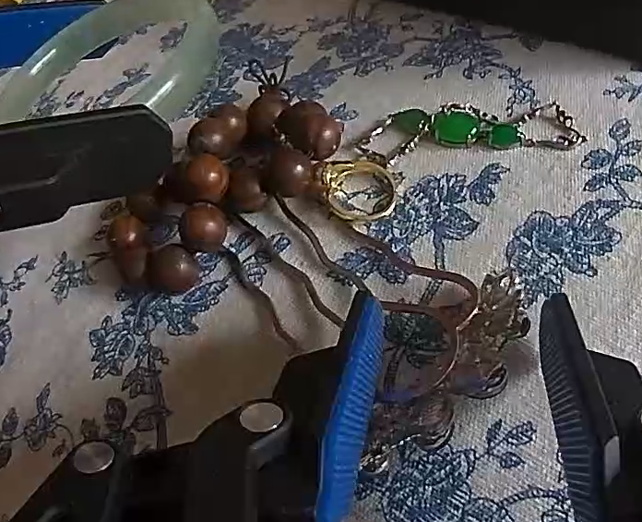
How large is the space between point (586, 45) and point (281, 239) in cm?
12.2

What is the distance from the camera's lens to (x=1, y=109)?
0.140 m

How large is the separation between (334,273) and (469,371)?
46 mm

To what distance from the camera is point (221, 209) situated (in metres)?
0.166

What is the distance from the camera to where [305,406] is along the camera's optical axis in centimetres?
9.0

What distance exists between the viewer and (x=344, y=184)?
169 mm

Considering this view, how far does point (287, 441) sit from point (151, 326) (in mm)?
89

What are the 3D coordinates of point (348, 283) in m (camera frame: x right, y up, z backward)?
(0.007, -0.006, -0.151)

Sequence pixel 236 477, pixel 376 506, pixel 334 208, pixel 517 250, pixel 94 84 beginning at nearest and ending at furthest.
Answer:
pixel 236 477 → pixel 376 506 → pixel 517 250 → pixel 334 208 → pixel 94 84

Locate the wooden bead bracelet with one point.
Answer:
(225, 186)

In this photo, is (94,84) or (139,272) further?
(94,84)

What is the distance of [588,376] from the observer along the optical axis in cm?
8.4

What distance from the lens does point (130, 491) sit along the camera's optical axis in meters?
0.080

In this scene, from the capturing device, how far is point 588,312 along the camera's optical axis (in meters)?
0.126

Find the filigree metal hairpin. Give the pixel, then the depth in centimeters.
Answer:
(465, 333), 13.3 centimeters

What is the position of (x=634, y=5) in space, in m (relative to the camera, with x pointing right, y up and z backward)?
(0.096, 0.079, -0.144)

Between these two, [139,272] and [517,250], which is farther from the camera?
[139,272]

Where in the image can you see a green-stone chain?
[465, 130]

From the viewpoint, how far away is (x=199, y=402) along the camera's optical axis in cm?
14.4

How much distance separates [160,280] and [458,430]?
89mm

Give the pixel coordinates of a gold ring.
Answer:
(363, 190)
